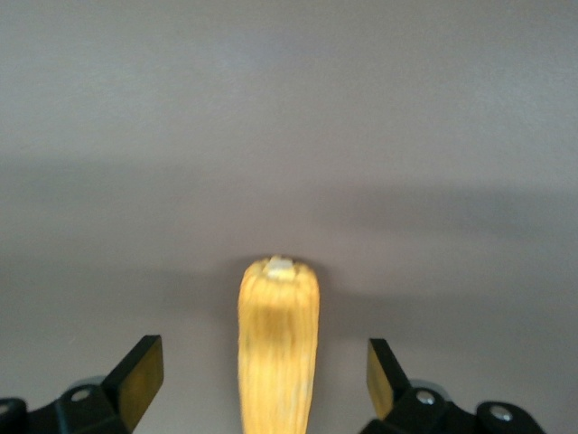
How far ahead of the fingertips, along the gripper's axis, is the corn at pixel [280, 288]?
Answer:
0.04 m
